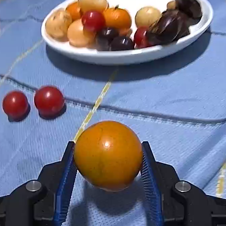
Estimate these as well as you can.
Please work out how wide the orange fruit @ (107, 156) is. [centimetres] The orange fruit @ (107, 156): about 3.7 cm.
